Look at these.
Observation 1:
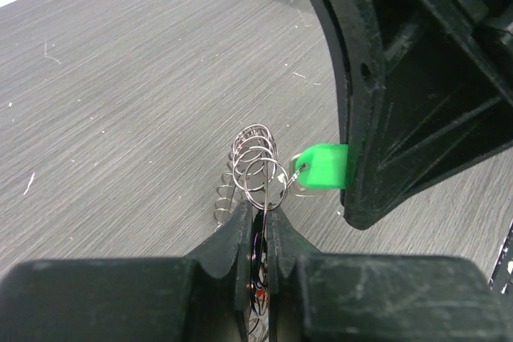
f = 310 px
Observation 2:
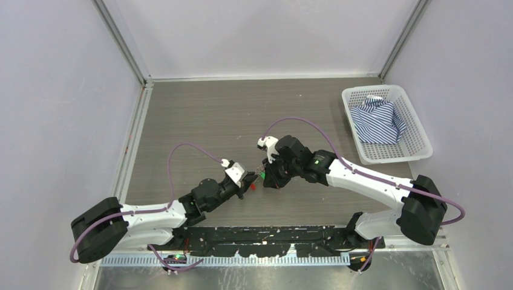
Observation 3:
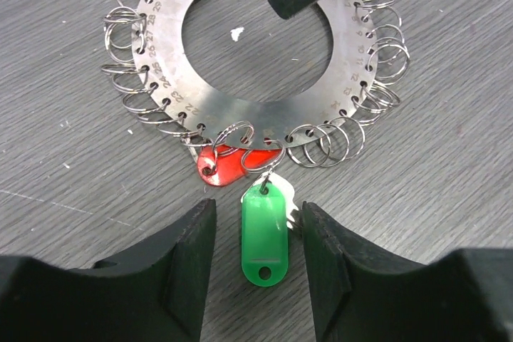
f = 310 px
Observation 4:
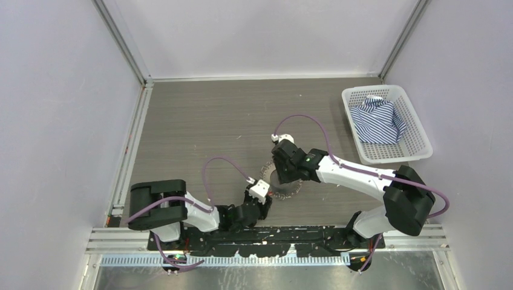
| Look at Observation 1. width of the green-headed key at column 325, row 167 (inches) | 1 |
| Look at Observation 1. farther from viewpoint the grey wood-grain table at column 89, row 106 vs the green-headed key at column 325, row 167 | grey wood-grain table |
